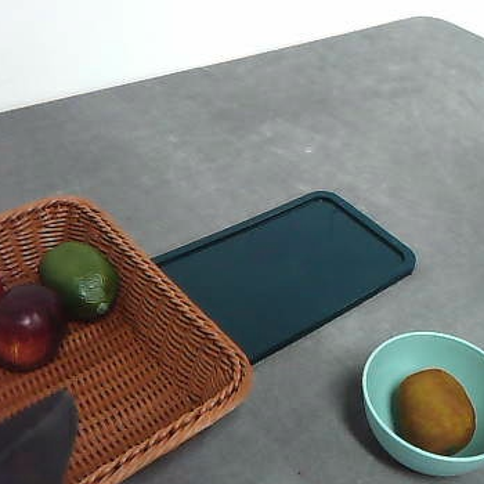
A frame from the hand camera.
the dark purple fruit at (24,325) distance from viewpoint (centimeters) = 47.7
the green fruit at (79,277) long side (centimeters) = 7.6
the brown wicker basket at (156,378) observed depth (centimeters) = 51.5
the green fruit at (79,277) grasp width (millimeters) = 50
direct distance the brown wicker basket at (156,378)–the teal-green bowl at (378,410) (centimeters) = 18.2
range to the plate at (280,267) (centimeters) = 64.4
